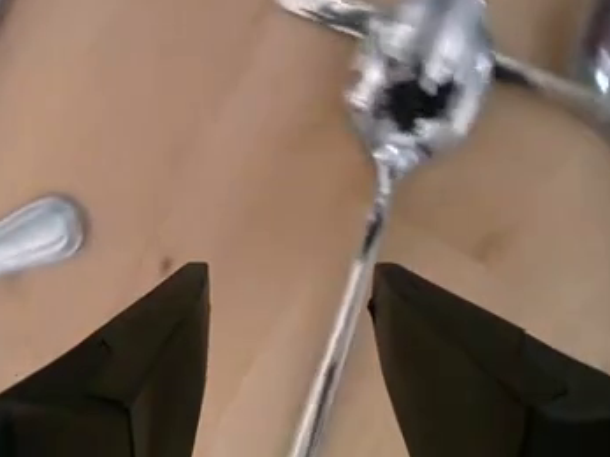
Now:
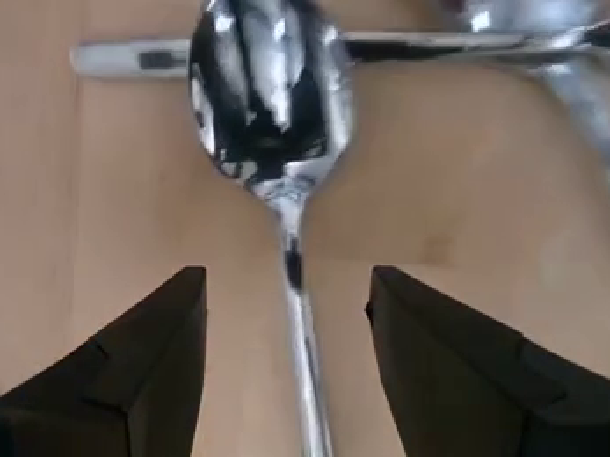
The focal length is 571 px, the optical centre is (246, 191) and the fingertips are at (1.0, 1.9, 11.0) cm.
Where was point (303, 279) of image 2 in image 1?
[373, 243]
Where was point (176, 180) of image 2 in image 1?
[309, 119]
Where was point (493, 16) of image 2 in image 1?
out of view
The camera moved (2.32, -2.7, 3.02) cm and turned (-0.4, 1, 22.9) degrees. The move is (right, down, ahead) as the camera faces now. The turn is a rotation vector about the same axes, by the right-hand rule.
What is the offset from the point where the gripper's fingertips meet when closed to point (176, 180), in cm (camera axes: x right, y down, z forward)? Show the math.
Match in image 1: (309, 119)
Lens distortion: small
With the camera's turn undone = (309, 119) rotated by (0.4, -1, -22.9) degrees = (266, 98)
Parallax in x = 266 − 176 = 90 px
Pixels from centre = 266 − 246 = 20 px
Depth = (focal length × move right − pixels from centre × move ahead) ÷ parallax = (571 × 2.32 − 20 × 3.02) ÷ 90 = (1324.72 − 60.4) ÷ 90 = 1264.32 ÷ 90 = 14.0 cm
Right of the camera = (x − centre x) × depth ÷ focal length = (176 − 246) × 14.0 ÷ 571 = -1.7 cm
Down from the camera = (y − centre y) × depth ÷ focal length = (180 − 191) × 14.0 ÷ 571 = -0.3 cm
Offset = (right, down, depth) − fingertips = (-1.7, -0.3, 14.0) − (1.0, 1.9, 11.0) = (-2.7, -2.2, 3.0) cm
Between the fingers? no
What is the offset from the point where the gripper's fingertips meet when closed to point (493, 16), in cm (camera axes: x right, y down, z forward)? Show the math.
Match in image 1: out of view, so can't triangulate
Depth by eye ≈ 11.8 cm
Right of the camera = (x − centre x) × depth ÷ focal length = (493 − 246) × 11.8 ÷ 571 = 5.1 cm
Down from the camera = (y − centre y) × depth ÷ focal length = (16 − 191) × 11.8 ÷ 571 = -3.6 cm
Offset = (right, down, depth) − fingertips = (5.1, -3.6, 11.8) − (1.0, 1.9, 11.0) = (4.1, -5.5, 0.8) cm
Between the fingers? no
